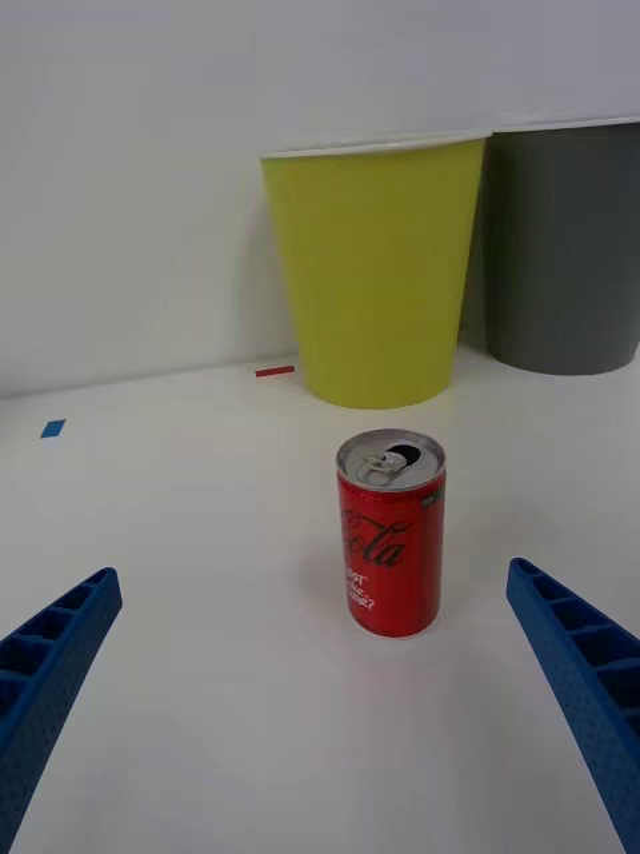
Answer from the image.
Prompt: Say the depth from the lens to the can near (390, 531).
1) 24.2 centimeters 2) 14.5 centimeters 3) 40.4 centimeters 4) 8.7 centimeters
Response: 1

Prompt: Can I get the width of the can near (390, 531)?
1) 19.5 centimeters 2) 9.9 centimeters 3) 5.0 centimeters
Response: 3

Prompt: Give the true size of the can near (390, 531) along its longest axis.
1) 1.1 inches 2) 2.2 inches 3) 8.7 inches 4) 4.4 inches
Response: 4

